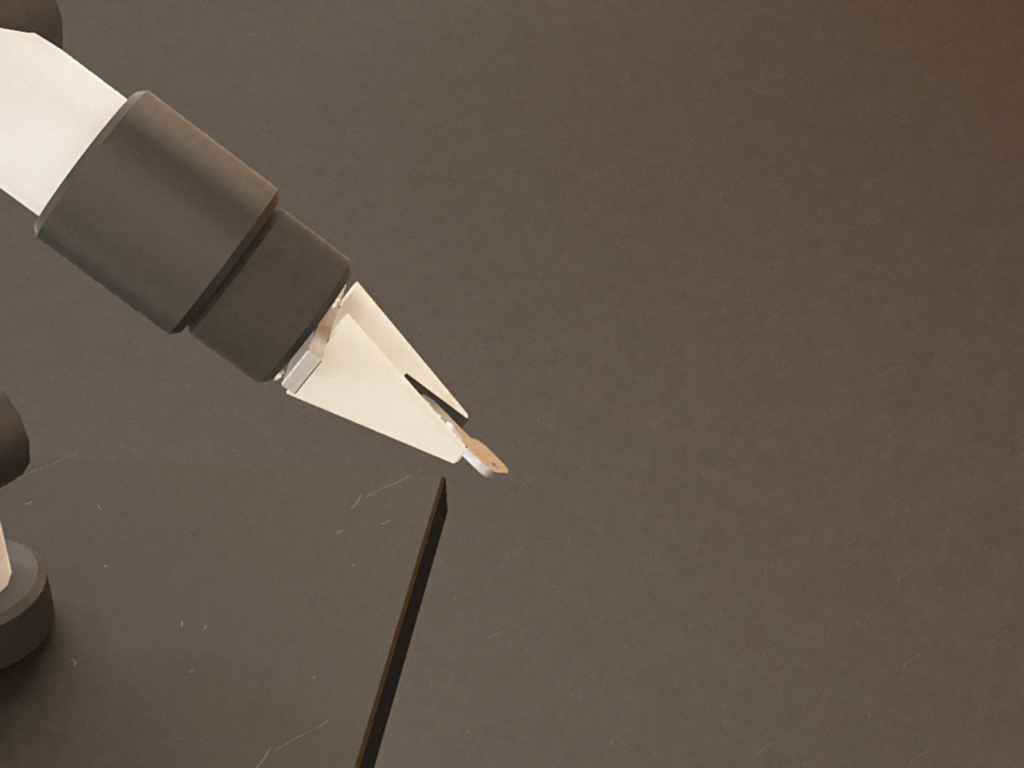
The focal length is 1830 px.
Prompt: Estimate the true distance between the surface at (993, 712) and the key @ (473, 447). Report lengths in meters. No need to be exact.
Response: 1.4 metres

Prompt: Not the pixel distance, the real one: how far is the surface at (88, 55) from the surface at (661, 486), in meters? No need to be exact.
Response: 1.9 metres

Prompt: Which is nearer in depth, the surface at (325, 105) or the key @ (473, 447)?
Response: the key @ (473, 447)

Prompt: 0.3 metres — is the surface at (276, 370) closer than that to the camera?
Response: no

Prompt: What distance is there between the surface at (543, 693) and the surface at (276, 370), in meters? No need to be exact.
Response: 1.4 metres

